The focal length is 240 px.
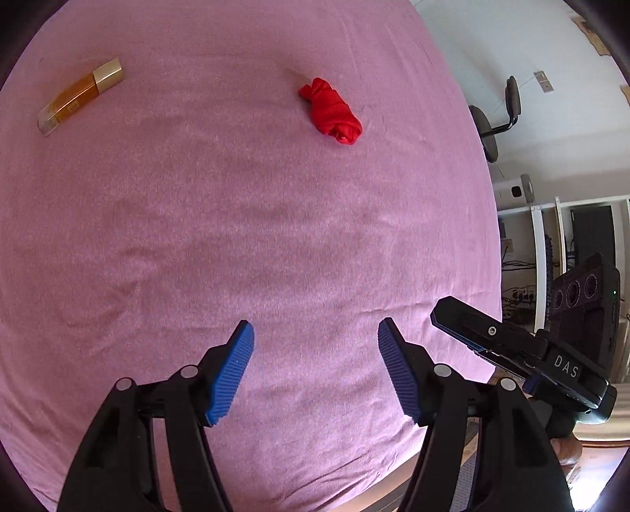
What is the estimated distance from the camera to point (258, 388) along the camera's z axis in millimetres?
225

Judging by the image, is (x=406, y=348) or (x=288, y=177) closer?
(x=406, y=348)

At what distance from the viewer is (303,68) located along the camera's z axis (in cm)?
26.0

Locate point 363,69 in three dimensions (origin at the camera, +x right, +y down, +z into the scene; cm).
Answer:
(8.4, -33.9, 31.7)

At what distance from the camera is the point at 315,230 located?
0.863 feet

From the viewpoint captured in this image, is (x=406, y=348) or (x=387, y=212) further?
(x=387, y=212)

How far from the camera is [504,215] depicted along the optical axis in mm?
1048

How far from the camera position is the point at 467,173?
1.503 ft

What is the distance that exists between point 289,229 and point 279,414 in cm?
20.6

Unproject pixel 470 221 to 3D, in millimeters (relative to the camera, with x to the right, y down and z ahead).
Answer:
(336, -89, 442)

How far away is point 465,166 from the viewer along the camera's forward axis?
0.46m

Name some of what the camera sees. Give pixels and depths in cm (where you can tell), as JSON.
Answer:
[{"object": "office chair", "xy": [486, 131], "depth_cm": 99.8}, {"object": "gold cap", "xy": [109, 75]}, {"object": "pink bed cover", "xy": [236, 236], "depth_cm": 22.2}]

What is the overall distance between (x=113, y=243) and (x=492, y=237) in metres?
0.74

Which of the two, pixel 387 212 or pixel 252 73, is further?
pixel 387 212

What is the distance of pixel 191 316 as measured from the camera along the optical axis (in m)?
0.20

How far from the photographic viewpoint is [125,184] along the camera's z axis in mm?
168

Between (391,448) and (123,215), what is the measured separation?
1.627 feet

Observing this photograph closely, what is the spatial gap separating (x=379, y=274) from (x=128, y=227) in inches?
11.42
